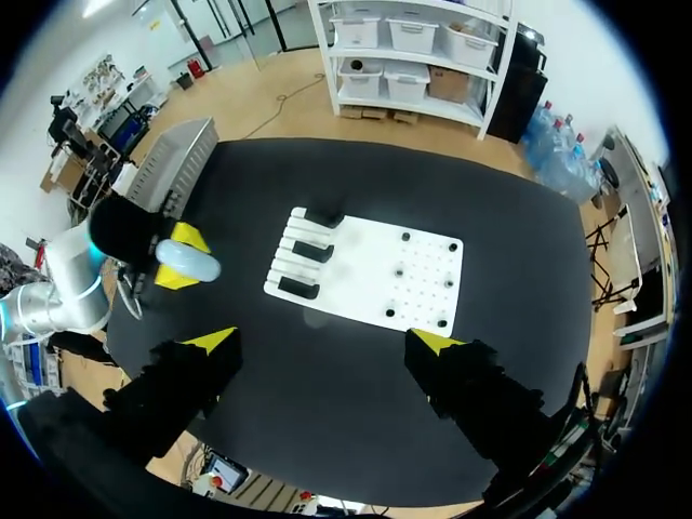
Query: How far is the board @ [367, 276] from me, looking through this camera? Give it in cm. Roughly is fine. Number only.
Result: 34
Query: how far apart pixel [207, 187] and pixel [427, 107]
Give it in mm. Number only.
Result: 1525
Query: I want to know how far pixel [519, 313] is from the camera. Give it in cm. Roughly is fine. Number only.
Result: 28
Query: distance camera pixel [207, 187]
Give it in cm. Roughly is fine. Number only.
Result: 47
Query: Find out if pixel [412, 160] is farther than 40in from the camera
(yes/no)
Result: no
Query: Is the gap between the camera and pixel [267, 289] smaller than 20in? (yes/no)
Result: yes
